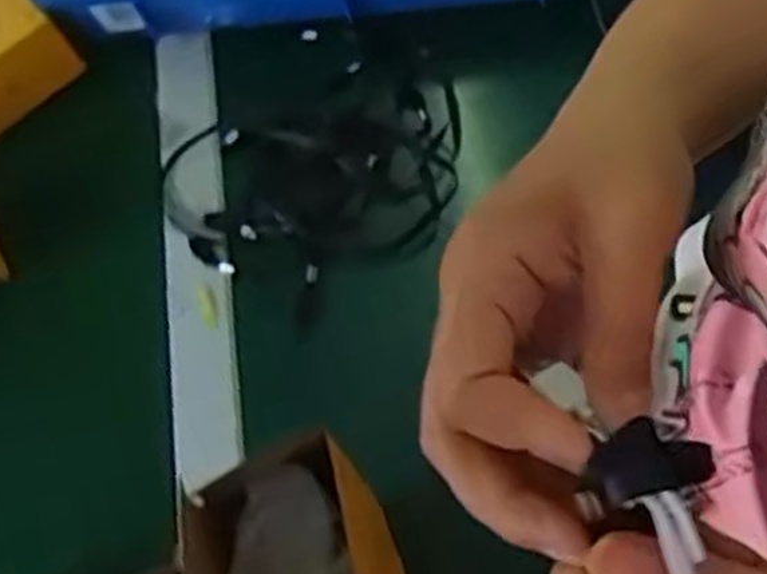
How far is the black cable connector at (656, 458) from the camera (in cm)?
23.9
